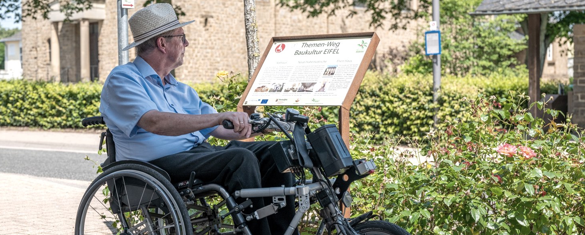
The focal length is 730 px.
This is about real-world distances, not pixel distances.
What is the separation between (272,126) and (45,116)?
665 inches

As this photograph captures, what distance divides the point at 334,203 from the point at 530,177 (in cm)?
124

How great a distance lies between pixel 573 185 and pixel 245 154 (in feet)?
6.05

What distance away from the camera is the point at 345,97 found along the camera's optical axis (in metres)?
4.27

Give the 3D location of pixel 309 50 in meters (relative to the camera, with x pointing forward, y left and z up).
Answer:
(4.71, -0.11, 0.43)

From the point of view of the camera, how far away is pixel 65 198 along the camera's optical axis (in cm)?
777

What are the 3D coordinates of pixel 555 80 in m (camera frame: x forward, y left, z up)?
(21.65, -7.78, 1.10)

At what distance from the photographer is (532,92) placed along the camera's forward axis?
554 inches

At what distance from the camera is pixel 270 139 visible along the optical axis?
197 inches

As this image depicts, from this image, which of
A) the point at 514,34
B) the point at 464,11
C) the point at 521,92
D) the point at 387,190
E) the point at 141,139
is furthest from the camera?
the point at 514,34

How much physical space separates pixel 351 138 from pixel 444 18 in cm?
2041

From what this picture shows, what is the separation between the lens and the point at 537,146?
417cm

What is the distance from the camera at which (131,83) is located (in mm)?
3653

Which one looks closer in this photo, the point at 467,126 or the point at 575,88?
the point at 467,126

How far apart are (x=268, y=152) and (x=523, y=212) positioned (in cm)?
142

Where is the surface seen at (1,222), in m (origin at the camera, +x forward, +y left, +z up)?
(6.26, 2.51, -0.91)

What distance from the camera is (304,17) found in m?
29.5

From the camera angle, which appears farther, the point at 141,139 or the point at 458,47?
the point at 458,47

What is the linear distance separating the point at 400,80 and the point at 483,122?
9091 mm

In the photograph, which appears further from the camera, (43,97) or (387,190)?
(43,97)

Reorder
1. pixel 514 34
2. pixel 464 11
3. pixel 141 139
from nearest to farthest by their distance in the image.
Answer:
pixel 141 139 < pixel 464 11 < pixel 514 34

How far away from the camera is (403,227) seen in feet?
13.5

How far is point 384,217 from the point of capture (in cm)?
424
